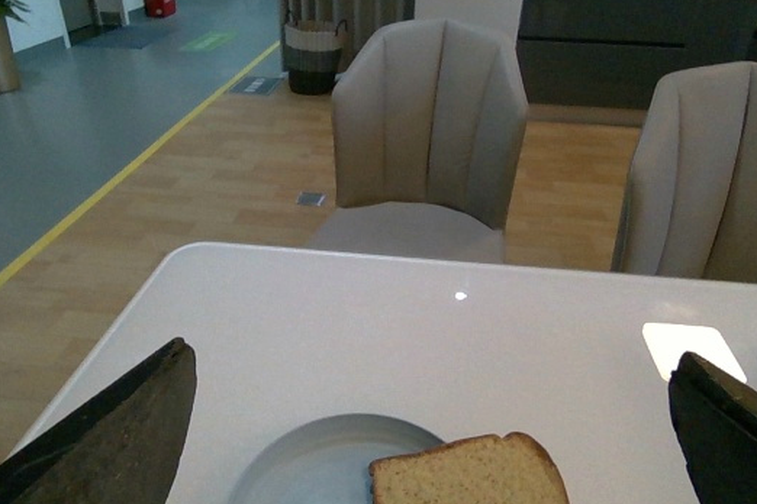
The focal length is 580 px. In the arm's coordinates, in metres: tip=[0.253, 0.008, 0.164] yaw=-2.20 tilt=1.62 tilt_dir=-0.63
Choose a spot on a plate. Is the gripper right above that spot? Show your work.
Plate: at (293, 497)
Going straight down, the gripper lands: below the image
Error right in the image ≈ -0.071 m
Error up in the image ≈ 0.243 m
Image right, in the arm's axes = (cos(yaw), sin(yaw)) = (cos(-2.20), sin(-2.20)) = (-0.589, -0.808)
Image up, in the arm's axes = (-sin(yaw), cos(yaw)) = (0.808, -0.589)
Move = error right × image right + error up × image up = -0.071 × (-0.589, -0.808) + 0.243 × (0.808, -0.589) = (0.238, -0.086) m
New position = tip + move = (0.253, 0.008) + (0.238, -0.086) = (0.491, -0.078) m
Length of the move = √(0.238² + (-0.086)²) = 0.253 m
Lined up (within 0.02 m)? 0.253 ≥ 0.02, so no
